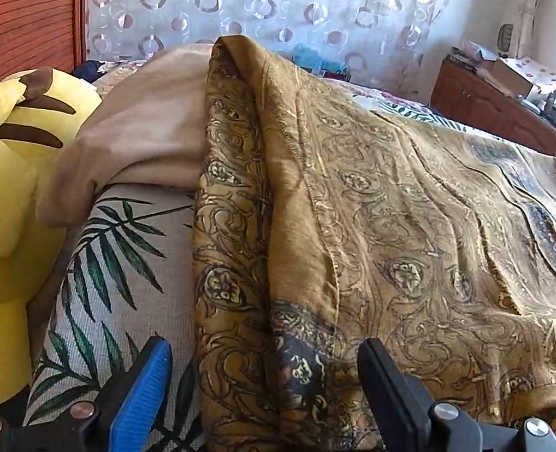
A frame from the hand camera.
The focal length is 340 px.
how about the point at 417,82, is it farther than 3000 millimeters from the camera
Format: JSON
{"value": false}
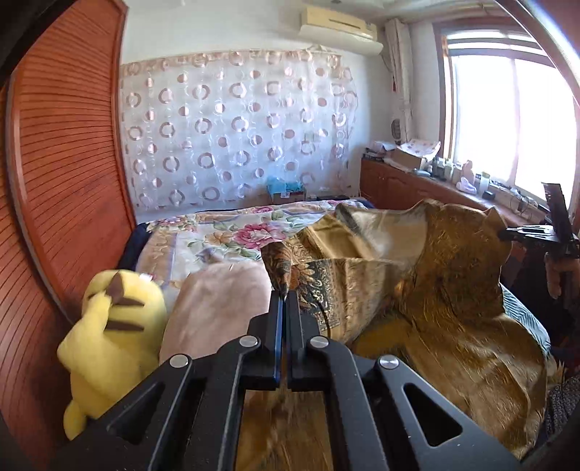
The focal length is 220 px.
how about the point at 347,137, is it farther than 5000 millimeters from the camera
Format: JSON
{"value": false}
